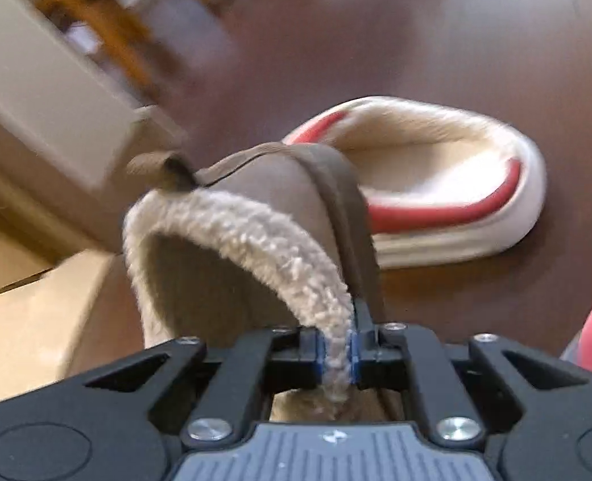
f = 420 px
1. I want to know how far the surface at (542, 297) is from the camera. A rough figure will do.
22 cm
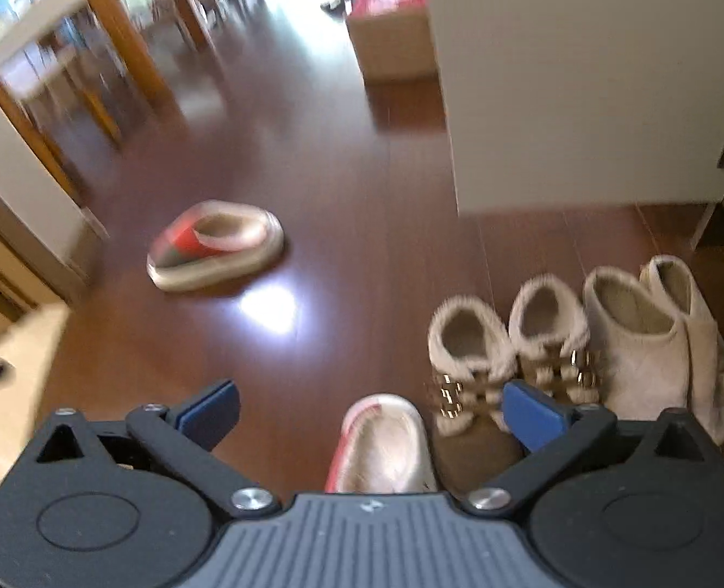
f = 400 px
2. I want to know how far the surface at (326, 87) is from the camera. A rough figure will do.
99 cm
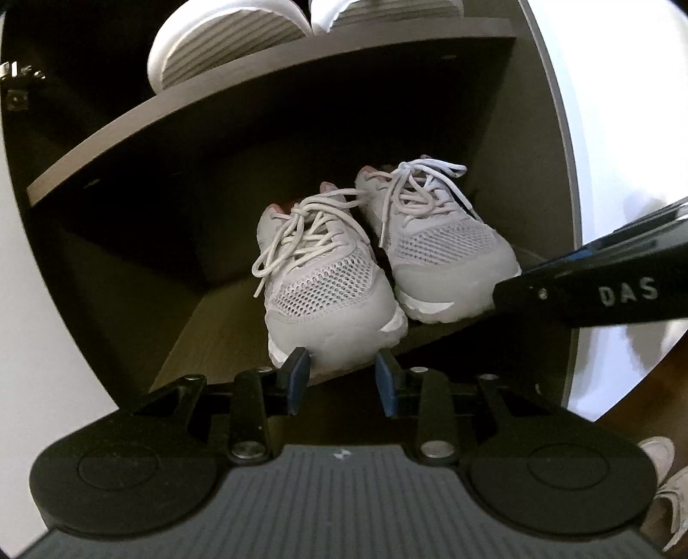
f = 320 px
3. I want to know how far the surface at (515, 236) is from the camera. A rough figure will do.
26 cm
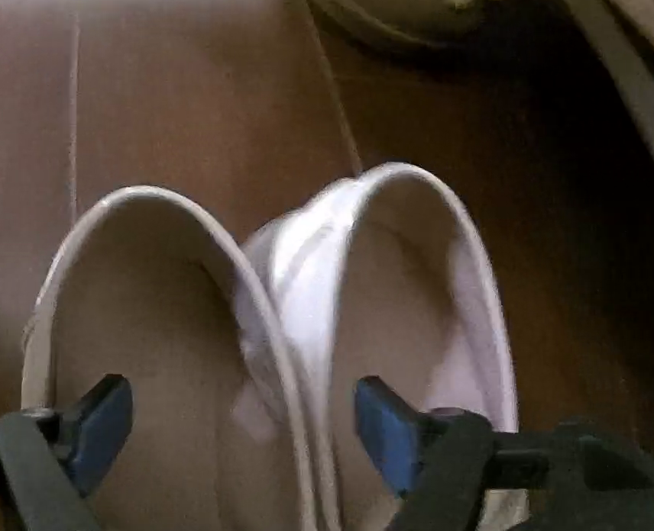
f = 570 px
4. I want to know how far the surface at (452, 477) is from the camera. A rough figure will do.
8 cm
